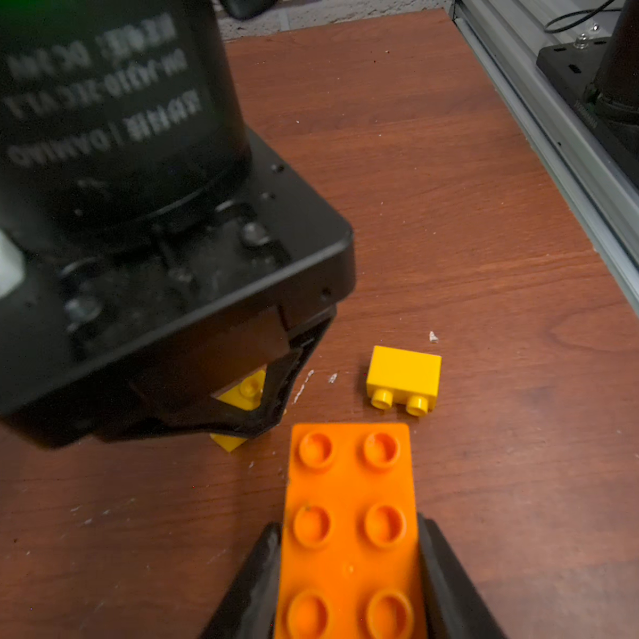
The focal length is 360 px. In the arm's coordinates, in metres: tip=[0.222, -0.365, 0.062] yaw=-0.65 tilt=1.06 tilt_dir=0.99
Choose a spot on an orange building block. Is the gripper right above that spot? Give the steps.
Orange building block: pixel (346, 476)
Going straight down, the gripper lands at: (352, 531)
Offset right in the image ≈ 0.001 m
Offset up in the image ≈ 0.009 m
Image right, in the arm's axes = (cos(yaw), sin(yaw)) = (cos(-0.65), sin(-0.65)) = (0.796, -0.605)
Image up, in the arm's axes = (-sin(yaw), cos(yaw)) = (0.605, 0.796)
Move = offset right × image right + offset up × image up = 0.001 × (0.796, -0.605) + 0.009 × (0.605, 0.796) = (0.006, 0.007) m
New position = tip + move = (0.222, -0.365) + (0.006, 0.007) = (0.228, -0.358) m
Length of the move = √(0.006² + 0.007²) = 0.009 m
Lined up (within 0.02 m)? 0.009 < 0.02, so yes
